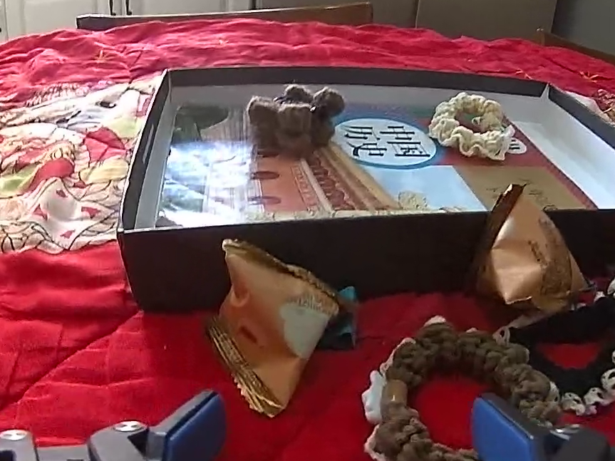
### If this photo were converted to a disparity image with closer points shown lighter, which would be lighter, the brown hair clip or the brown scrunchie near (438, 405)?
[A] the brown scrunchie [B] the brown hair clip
A

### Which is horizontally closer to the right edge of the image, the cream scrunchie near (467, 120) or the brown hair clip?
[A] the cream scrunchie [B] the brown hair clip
A

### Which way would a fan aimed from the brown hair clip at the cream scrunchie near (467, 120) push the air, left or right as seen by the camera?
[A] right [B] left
A

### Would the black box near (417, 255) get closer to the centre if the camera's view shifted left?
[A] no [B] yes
A

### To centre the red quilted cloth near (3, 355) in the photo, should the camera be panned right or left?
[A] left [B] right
A

